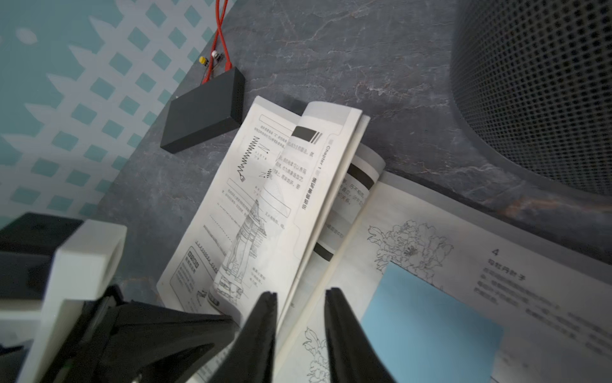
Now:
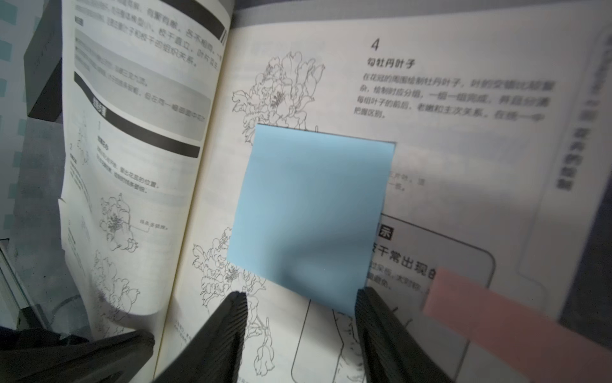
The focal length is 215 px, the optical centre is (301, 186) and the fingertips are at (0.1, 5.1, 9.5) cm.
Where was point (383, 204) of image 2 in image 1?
[492, 369]
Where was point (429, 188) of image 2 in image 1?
[531, 372]
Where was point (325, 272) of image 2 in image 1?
out of view
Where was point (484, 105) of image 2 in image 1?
[577, 333]
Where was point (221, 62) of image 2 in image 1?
[364, 201]
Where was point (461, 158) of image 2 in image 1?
[558, 362]
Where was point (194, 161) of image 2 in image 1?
[326, 263]
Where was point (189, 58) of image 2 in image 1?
[347, 199]
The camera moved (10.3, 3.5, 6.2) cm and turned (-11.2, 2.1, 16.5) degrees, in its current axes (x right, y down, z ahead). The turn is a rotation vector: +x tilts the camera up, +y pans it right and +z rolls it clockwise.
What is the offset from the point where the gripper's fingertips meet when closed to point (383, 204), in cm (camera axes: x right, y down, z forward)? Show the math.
In image 1: (492, 369)
Lens distortion: small
Corrected for the turn = (492, 369) rotated by (11.2, -2.1, -16.5) degrees = (492, 253)
Shift in x = 492 - 383 = 109 px
Pixels from centre = 492 - 301 = 191 px
Depth = (focal length × move right - pixels from centre × move ahead) / shift = (215 × 10.3 - 191 × 6.2) / 109 = (2214.5 - 1184.2) / 109 = 1030.3 / 109 = 9.5 cm
Right of the camera = (x - centre x) × depth / focal length = (383 - 301) × 9.5 / 215 = 3.6 cm
Down from the camera = (y - centre y) × depth / focal length = (204 - 186) × 9.5 / 215 = 0.8 cm
Offset = (right, down, depth) - fingertips = (3.6, 0.8, 9.5) - (0.1, 5.1, 9.5) = (3.5, -4.3, 0.0) cm
Between the fingers? no
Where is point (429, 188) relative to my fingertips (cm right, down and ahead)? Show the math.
In image 1: (531, 372)
Lens distortion: small
Corrected for the turn = (531, 372) rotated by (11.2, -2.1, -16.5) degrees = (524, 246)
Shift in x = 524 - 429 = 95 px
Pixels from centre = 524 - 301 = 223 px
Depth = (focal length × move right - pixels from centre × move ahead) / shift = (215 × 10.3 - 223 × 6.2) / 95 = (2214.5 - 1382.6) / 95 = 831.9 / 95 = 8.8 cm
Right of the camera = (x - centre x) × depth / focal length = (429 - 301) × 8.8 / 215 = 5.2 cm
Down from the camera = (y - centre y) × depth / focal length = (188 - 186) × 8.8 / 215 = 0.1 cm
Offset = (right, down, depth) - fingertips = (5.2, 0.1, 8.8) - (0.1, 5.1, 9.5) = (5.1, -5.0, -0.7) cm
Between the fingers? no
